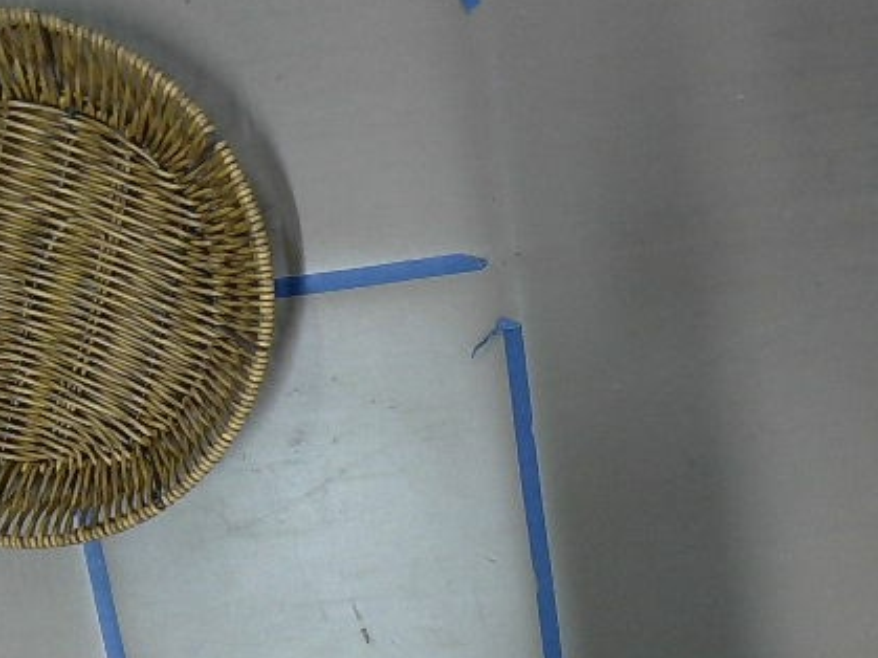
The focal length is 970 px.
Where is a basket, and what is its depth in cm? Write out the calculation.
Position in the image: (11, 158)
Edge pixels: (48, 15), (48, 545)
Apparent size = 545 - 15 = 530 px
Real size ≈ 24.7 cm
Depth = focal length · real size / apparent size = 970 · 24.7 / 530 = 45.2 cm
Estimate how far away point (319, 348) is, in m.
0.50
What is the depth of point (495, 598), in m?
0.53
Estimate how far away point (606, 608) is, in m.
0.53
